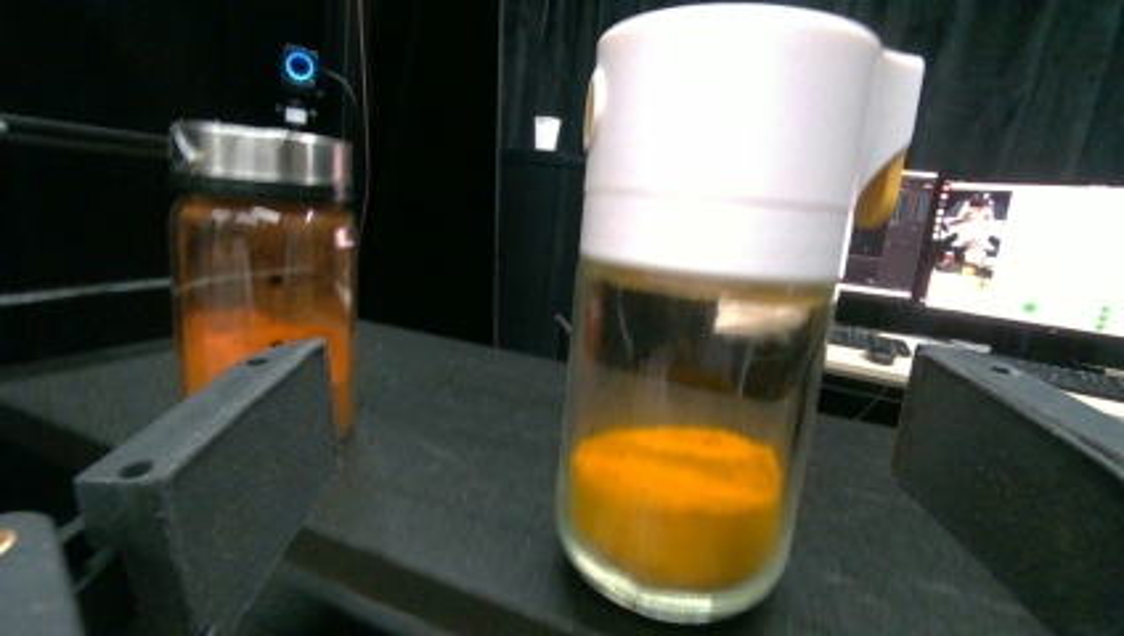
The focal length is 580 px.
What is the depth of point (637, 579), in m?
0.124
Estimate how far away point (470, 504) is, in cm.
17.0
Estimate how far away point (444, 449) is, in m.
0.203
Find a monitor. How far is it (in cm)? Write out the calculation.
Pixel: (1024, 255)
Edges: (1020, 321), (1025, 183)
Size in the image = √((1025 − 1020)² + (321 − 183)²) = 138 px
Actual size ≈ 32.9 cm
Depth = focal length × actual size / size in the image = 580 × 32.9 / 138 = 138.3 cm
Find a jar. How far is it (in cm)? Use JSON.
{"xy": [258, 231], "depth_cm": 17.0}
